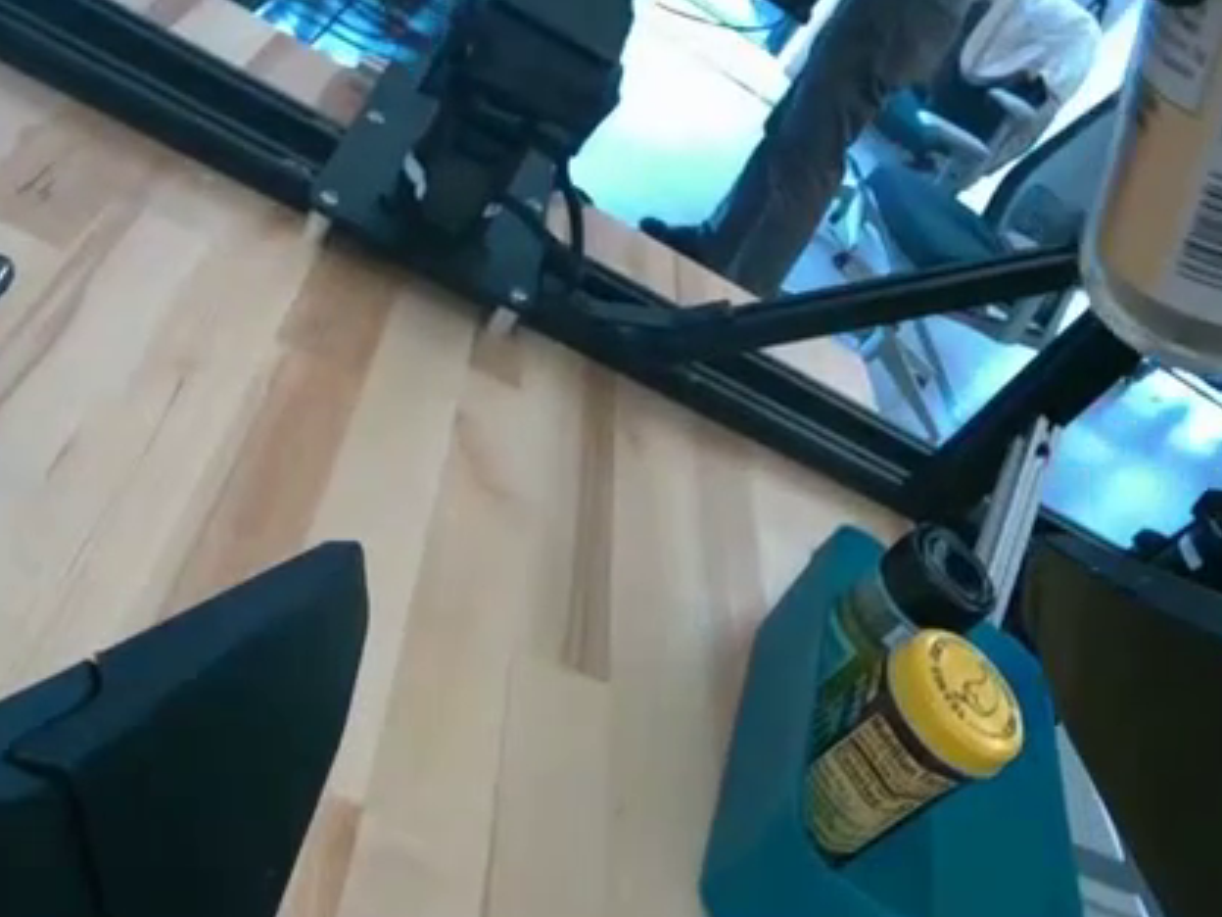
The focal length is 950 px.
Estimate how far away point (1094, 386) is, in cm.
55.2
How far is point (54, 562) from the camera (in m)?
0.295
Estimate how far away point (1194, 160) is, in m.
0.154
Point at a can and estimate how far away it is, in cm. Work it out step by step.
Location: (929, 721)
Opposite edges: (864, 678), (933, 801)
Size in the image = sqrt((933 - 864)^2 + (801 - 678)^2) = 141 px
Physical size ≈ 4.5 cm
Distance from the camera = focal length * physical size / size in the image = 950 * 4.5 / 141 = 30.3 cm
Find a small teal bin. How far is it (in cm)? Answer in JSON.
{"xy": [967, 874], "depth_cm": 38.6}
